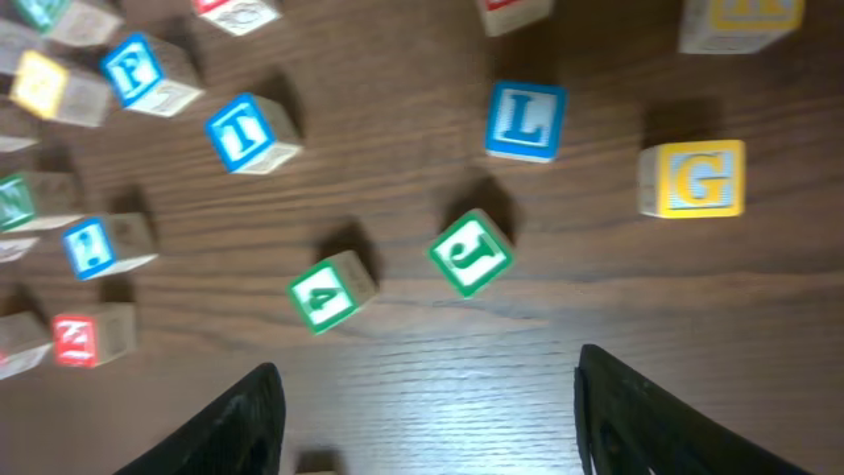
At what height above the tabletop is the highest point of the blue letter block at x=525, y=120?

3.1 centimetres

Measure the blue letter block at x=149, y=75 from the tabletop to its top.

3.1 centimetres

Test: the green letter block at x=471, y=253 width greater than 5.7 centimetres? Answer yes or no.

no

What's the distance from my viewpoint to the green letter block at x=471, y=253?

19.4 centimetres

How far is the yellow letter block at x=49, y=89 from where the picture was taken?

23.9 centimetres

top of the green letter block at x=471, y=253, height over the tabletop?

3.0 centimetres

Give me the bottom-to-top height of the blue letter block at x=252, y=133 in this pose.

3.0 centimetres

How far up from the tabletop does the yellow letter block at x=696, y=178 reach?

3.2 centimetres

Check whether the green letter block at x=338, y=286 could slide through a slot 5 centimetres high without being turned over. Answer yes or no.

yes

